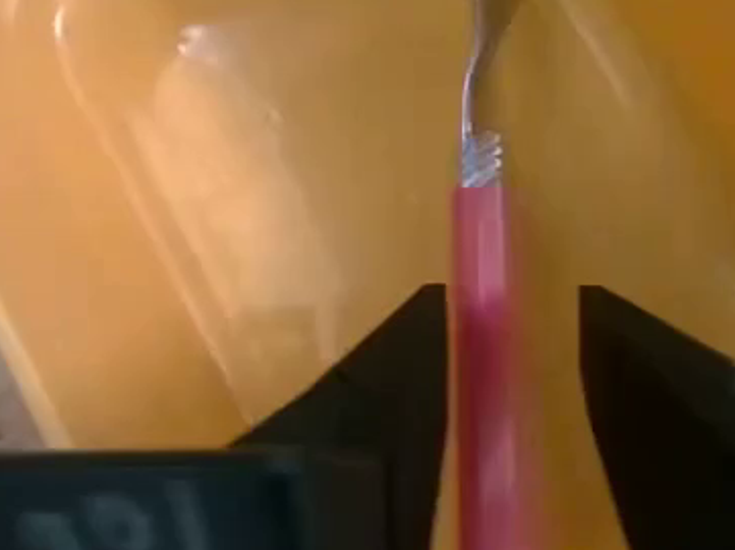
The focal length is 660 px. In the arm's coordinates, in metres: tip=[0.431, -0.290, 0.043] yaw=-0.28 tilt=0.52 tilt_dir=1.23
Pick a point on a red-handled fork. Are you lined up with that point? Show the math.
Red-handled fork: pixel (481, 259)
Spot straight below the gripper: (511, 307)
Offset right in the picture ≈ -0.006 m
Offset up in the picture ≈ 0.009 m
Picture right, in the arm's axes = (cos(yaw), sin(yaw)) = (cos(-0.28), sin(-0.28)) = (0.961, -0.276)
Picture up, in the arm's axes = (-sin(yaw), cos(yaw)) = (0.276, 0.961)
Move = offset right · picture right + offset up · picture up = -0.006 · (0.961, -0.276) + 0.009 · (0.276, 0.961) = (-0.003, 0.010) m
Target = tip + move = (0.431, -0.290) + (-0.003, 0.010) = (0.428, -0.280) m
Distance to move = √((-0.003)² + 0.010²) = 0.010 m
Lined up (within 0.02 m)? 0.010 < 0.02, so yes
